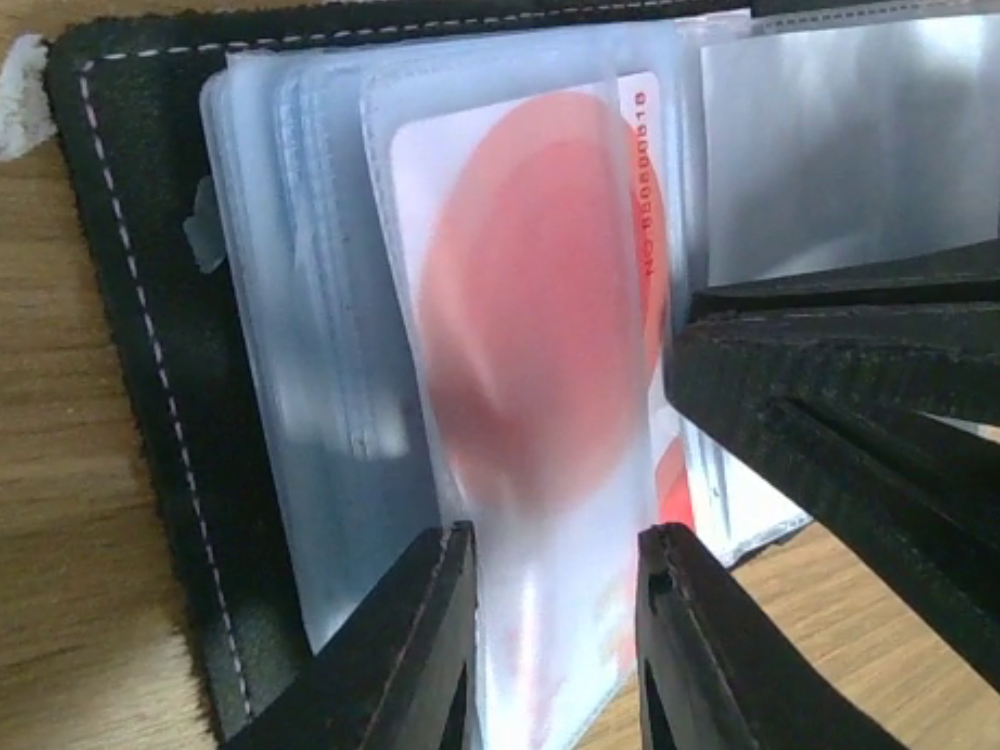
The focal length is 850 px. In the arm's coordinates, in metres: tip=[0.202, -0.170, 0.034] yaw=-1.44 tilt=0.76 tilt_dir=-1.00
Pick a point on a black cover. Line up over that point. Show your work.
Black cover: pixel (126, 79)
Going straight down, the gripper lands at: (500, 547)
Error right in the image: about -0.034 m
Error up in the image: about 0.055 m
Image right, in the arm's axes = (cos(yaw), sin(yaw)) = (cos(-1.44), sin(-1.44)) = (0.130, -0.991)
Image up, in the arm's axes = (-sin(yaw), cos(yaw)) = (0.991, 0.130)
Move = error right * image right + error up * image up = -0.034 * (0.130, -0.991) + 0.055 * (0.991, 0.130) = (0.050, 0.041) m
New position = tip + move = (0.202, -0.170) + (0.050, 0.041) = (0.252, -0.129) m
Distance to move = sqrt(0.050^2 + 0.041^2) = 0.065 m
Lined up before the move (within 0.02 m)? 0.065 >= 0.02, so no
